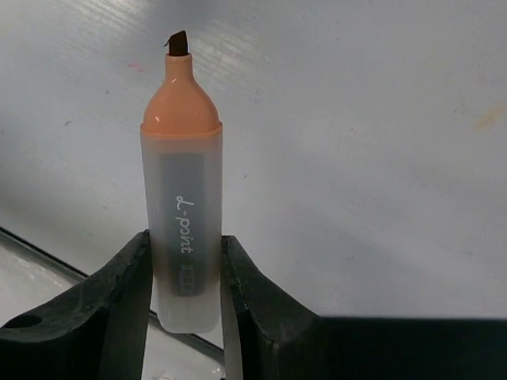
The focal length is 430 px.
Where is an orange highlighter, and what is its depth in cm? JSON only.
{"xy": [182, 127], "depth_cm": 11.5}
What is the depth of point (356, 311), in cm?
32.7
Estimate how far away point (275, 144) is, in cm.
31.3
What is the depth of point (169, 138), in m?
0.116
